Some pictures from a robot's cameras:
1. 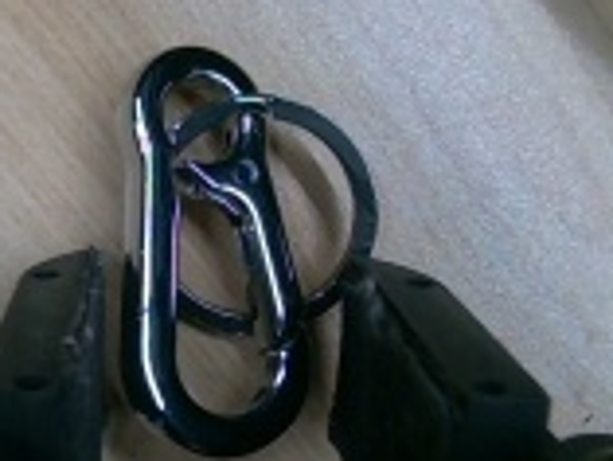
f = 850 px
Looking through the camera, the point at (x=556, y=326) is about 12.2 centimeters away.
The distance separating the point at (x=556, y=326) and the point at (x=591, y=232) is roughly 1.3 centimeters.
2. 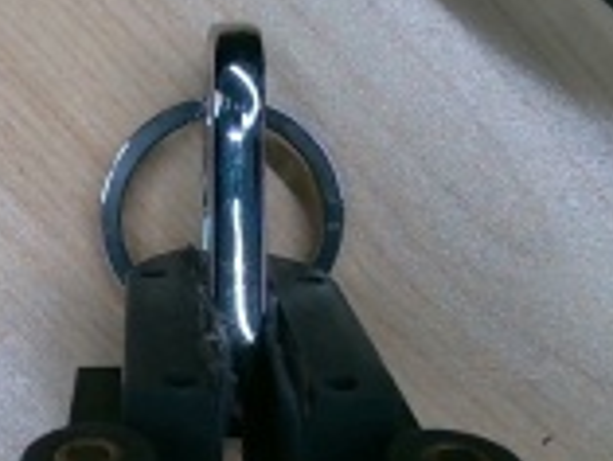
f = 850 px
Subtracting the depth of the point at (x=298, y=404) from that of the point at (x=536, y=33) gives 3.8 centimeters.
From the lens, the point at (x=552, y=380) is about 11.8 centimeters away.
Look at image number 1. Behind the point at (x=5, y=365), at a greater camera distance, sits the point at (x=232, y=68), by 3.4 centimeters.
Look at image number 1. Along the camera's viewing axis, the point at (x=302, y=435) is 11.3 centimeters out.
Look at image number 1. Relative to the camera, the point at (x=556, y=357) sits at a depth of 12.2 centimeters.
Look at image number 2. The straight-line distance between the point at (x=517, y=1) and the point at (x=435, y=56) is 1.2 centimeters.
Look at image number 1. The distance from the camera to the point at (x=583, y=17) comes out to 12.2 centimeters.
